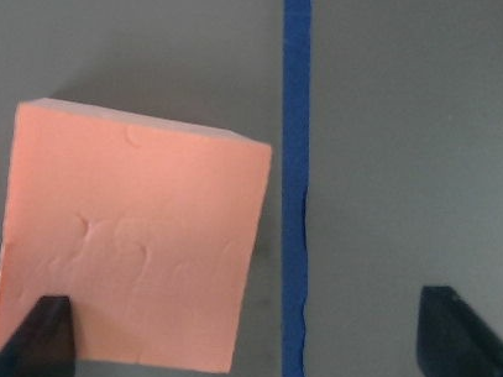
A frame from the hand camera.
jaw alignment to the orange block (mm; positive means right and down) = (-27, -32)
